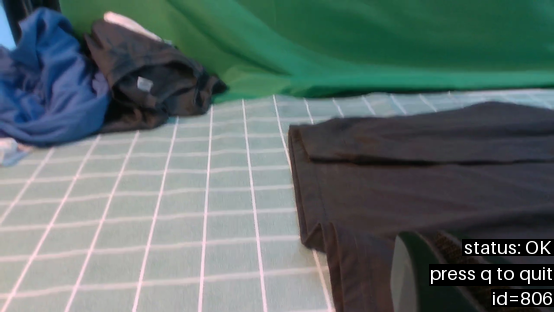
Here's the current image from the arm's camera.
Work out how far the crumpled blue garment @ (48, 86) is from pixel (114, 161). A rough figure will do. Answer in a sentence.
Measured point to point, the crumpled blue garment @ (48, 86) and pixel (114, 161) are 14 centimeters apart.
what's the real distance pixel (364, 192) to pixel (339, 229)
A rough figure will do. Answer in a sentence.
A straight line from pixel (364, 192) to pixel (339, 229) would be 7 centimeters long.
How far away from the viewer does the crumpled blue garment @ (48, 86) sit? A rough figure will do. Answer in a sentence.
The distance from the camera to the crumpled blue garment @ (48, 86) is 49 centimeters.
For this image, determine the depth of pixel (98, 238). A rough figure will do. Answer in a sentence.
The distance between the camera and pixel (98, 238) comes out to 35 centimeters.
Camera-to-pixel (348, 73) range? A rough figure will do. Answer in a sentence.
Pixel (348, 73) is at a depth of 63 centimeters.
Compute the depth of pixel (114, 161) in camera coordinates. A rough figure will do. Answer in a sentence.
Measured from the camera, pixel (114, 161) is 45 centimeters away.
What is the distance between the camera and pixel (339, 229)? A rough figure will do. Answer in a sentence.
Pixel (339, 229) has a depth from the camera of 34 centimeters.
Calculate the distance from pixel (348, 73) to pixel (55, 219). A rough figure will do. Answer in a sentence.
Between pixel (348, 73) and pixel (55, 219), the distance is 46 centimeters.
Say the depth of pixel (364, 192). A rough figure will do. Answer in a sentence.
In this image, the depth of pixel (364, 192) is roughly 40 centimeters.
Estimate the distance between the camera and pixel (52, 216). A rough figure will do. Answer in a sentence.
The camera sees pixel (52, 216) at a depth of 37 centimeters.
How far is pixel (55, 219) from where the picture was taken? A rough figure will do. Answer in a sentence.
The z-distance from the camera to pixel (55, 219) is 37 centimeters.
